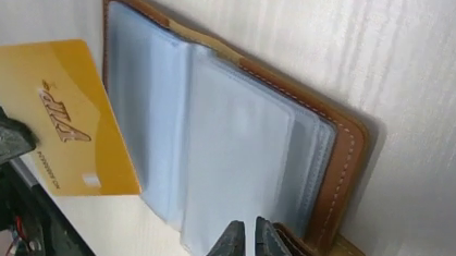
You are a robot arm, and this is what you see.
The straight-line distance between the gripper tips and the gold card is 12 cm.
